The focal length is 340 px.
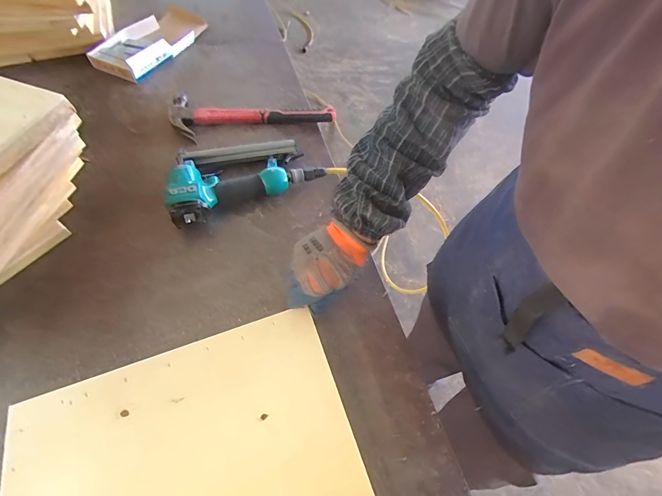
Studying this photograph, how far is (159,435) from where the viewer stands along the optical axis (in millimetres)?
406

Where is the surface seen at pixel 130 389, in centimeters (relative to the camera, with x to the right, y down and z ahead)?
(-24.3, 17.1, 42.8)

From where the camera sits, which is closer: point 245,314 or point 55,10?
point 245,314

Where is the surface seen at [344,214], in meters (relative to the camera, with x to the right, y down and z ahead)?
(0.017, -0.044, 0.446)

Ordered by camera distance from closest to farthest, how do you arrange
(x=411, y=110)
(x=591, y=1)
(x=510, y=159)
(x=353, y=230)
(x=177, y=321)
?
(x=591, y=1) → (x=411, y=110) → (x=353, y=230) → (x=177, y=321) → (x=510, y=159)

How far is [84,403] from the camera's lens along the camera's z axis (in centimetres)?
41.9

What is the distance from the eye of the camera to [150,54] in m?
0.76

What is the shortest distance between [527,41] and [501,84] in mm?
59

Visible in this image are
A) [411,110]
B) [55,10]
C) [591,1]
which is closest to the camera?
[591,1]

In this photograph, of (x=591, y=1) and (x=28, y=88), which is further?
(x=28, y=88)

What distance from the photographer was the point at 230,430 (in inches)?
16.46

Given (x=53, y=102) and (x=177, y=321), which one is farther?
(x=177, y=321)

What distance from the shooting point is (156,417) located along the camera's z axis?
41.4 cm

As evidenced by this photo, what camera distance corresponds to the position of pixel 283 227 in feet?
1.92

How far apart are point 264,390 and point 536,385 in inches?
13.67

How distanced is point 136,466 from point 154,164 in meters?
0.52

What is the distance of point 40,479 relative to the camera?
0.38 m

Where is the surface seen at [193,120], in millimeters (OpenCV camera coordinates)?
(-271, -253, 676)

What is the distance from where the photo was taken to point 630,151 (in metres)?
0.22

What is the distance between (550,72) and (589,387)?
1.113 feet

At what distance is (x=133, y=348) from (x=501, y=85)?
22.11 inches

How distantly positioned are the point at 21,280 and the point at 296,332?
42.5 cm

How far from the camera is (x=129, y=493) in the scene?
0.38 metres
